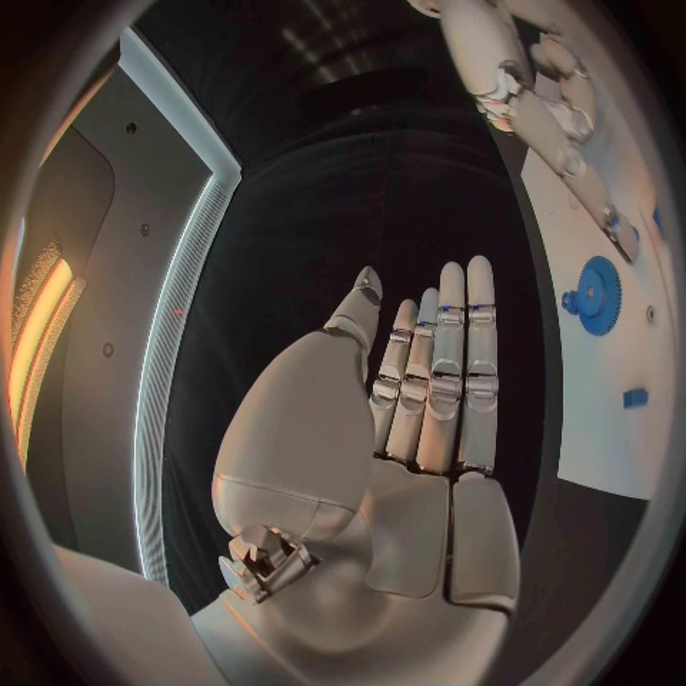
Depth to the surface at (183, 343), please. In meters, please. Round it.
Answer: About 0.93 meters from the camera.
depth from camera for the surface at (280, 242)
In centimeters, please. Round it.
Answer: The depth is 68 centimeters.
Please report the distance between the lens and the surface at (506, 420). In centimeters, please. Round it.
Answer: I'd say 29 centimeters.
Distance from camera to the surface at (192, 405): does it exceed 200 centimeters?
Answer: no
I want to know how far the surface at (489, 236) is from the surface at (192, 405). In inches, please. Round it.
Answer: I'd say 47 inches.
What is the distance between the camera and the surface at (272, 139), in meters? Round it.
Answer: Looks like 0.90 meters.
